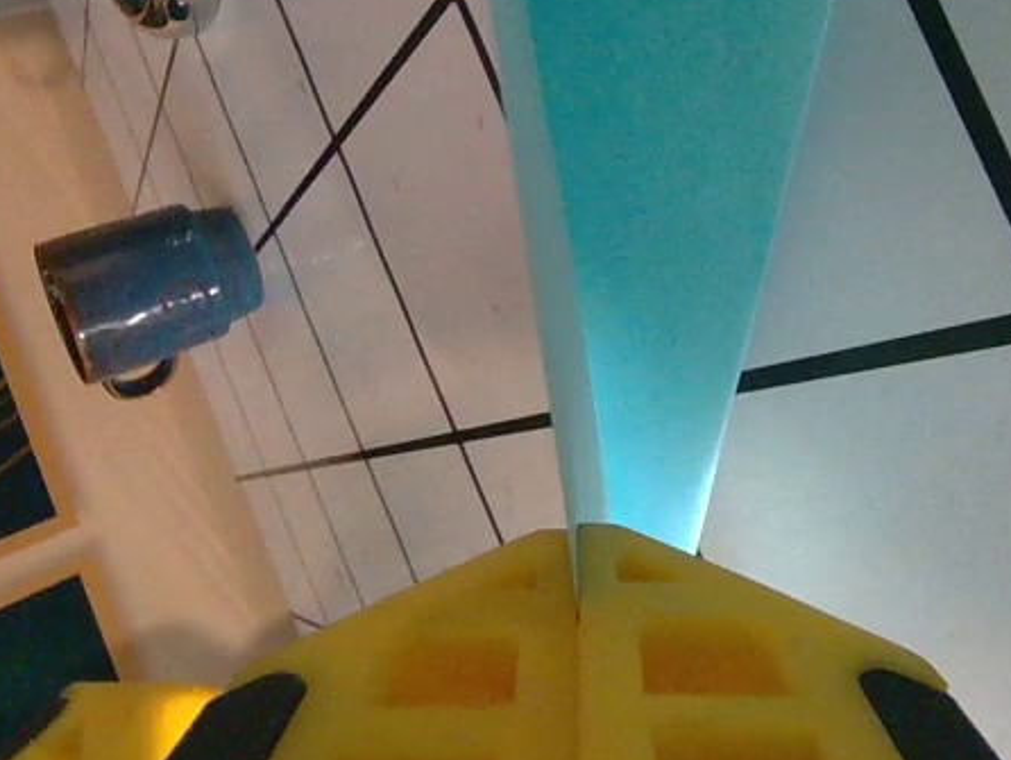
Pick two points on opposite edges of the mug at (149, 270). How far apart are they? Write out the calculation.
Actual span ≈ 6.2 cm
Opposite edges: (131, 217), (177, 353)
Span in pixels = √((177 - 131)² + (353 - 217)²) = 144 px
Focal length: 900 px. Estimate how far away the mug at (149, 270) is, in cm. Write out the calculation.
Depth = focal length · actual span / span in pixels = 900 · 6.2 / 144 = 38.8 cm
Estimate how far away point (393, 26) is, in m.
0.229
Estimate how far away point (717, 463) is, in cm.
17.6
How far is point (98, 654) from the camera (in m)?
0.618
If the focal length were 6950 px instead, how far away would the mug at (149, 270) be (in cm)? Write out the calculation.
Depth = focal length · actual span / span in pixels = 6950 · 6.2 / 144 = 299.2 cm
